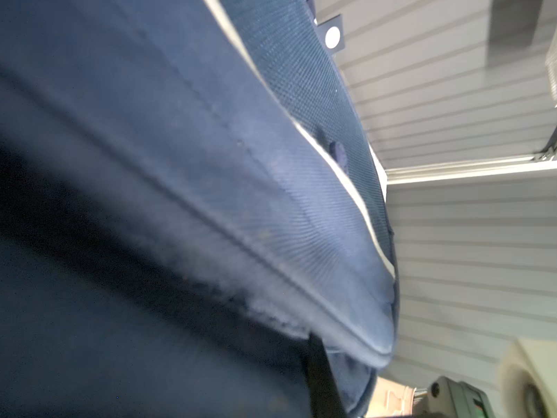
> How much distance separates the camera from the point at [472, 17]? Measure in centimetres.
35.7 cm or so.
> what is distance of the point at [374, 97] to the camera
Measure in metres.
Roughly 0.553 m.
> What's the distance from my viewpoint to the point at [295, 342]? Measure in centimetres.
8.0 cm from the camera.
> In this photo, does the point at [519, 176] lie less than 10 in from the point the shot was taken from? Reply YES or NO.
NO
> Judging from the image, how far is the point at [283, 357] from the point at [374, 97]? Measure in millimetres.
It comes to 610 mm.
